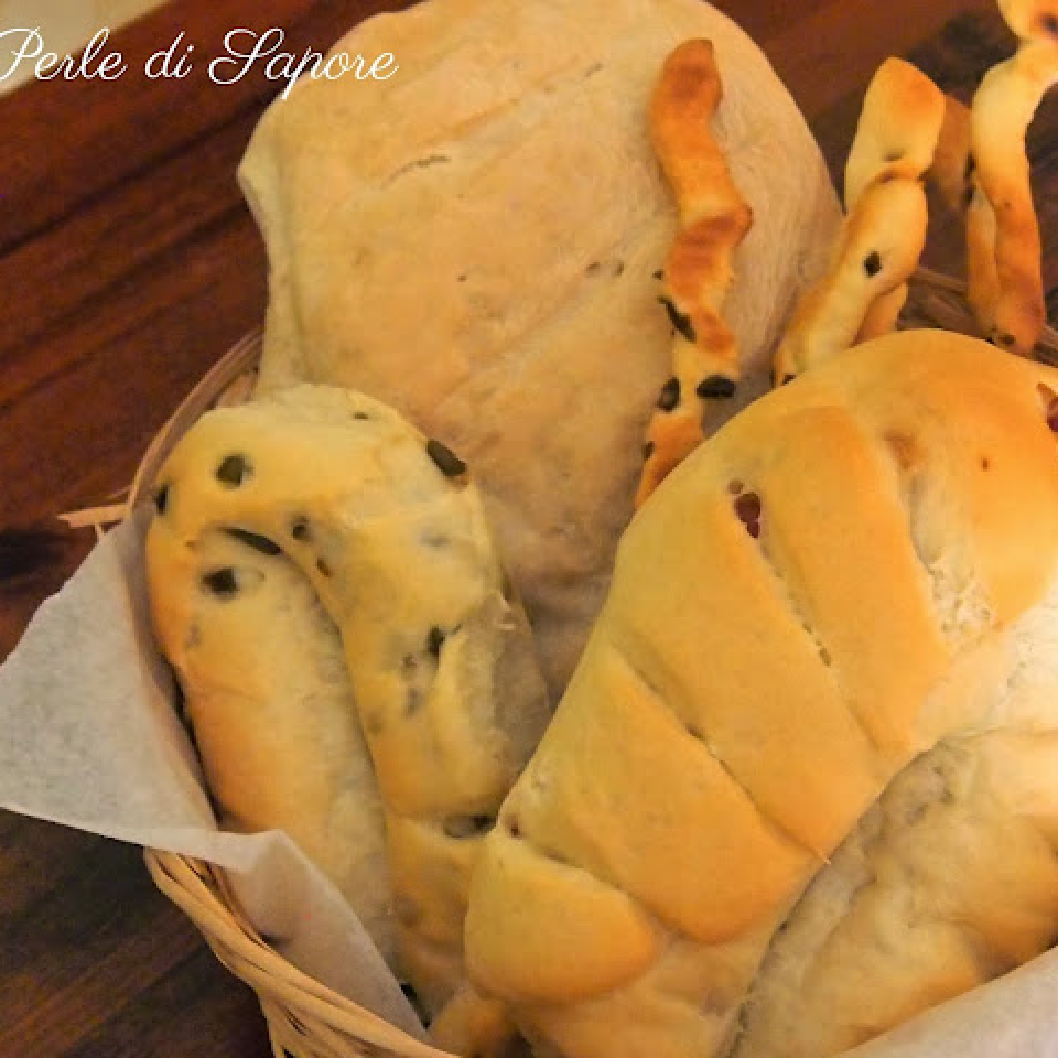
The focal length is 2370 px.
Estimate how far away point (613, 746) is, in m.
0.565
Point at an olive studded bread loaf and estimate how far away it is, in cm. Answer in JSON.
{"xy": [384, 620], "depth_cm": 61.5}
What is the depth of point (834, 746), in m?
0.555
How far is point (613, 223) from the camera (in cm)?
68.6
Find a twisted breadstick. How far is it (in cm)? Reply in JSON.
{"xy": [693, 256], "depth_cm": 65.6}
